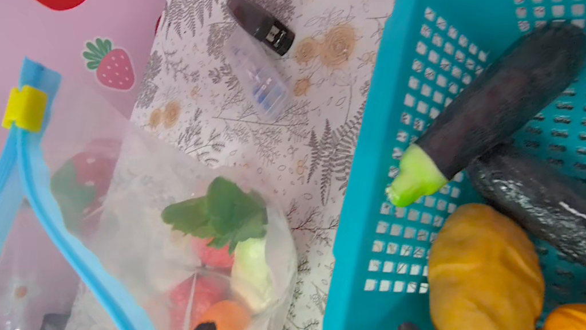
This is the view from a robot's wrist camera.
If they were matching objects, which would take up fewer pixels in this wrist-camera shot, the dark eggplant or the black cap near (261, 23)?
the black cap
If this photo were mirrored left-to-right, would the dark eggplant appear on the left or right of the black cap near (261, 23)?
left
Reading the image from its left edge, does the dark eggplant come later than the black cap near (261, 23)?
yes
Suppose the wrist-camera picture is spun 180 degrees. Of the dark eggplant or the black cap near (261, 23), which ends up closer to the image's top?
the dark eggplant
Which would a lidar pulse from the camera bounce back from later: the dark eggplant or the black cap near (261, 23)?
the black cap
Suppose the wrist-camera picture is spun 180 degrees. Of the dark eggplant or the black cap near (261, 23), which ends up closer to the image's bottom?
the black cap
